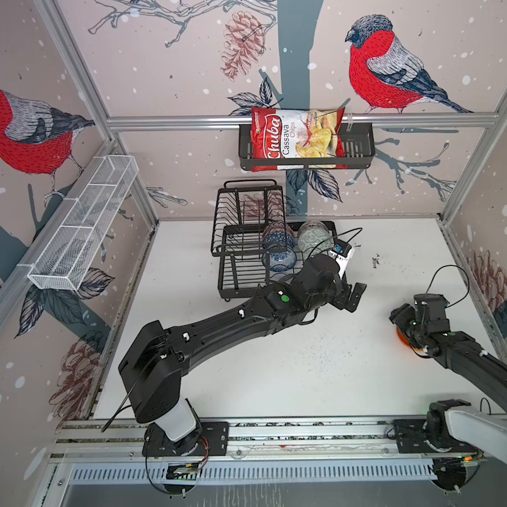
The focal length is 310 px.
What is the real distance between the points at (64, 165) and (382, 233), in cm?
106.1
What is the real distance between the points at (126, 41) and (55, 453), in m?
1.047
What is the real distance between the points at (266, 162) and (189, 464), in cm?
80.9
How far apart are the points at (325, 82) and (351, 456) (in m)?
1.003
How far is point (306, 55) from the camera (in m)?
0.858
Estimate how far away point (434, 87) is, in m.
0.921
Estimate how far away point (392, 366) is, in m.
0.870
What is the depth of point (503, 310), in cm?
96.7
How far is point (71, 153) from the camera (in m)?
0.834
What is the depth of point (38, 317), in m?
0.710
